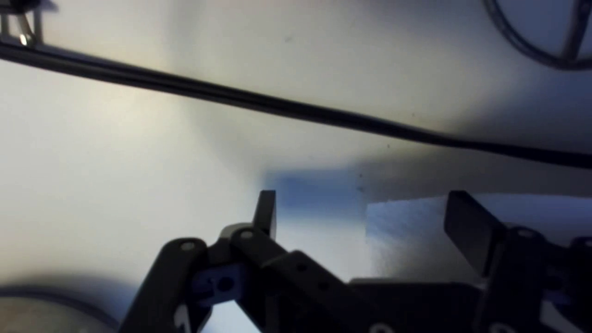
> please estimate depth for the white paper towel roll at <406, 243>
Roughly 19.2 cm.
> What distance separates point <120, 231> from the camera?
About 17.7 cm.
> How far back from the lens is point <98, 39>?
14.8 cm or so.
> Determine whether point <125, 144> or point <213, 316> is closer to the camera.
Point <125, 144>, I think.
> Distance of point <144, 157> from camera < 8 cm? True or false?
false
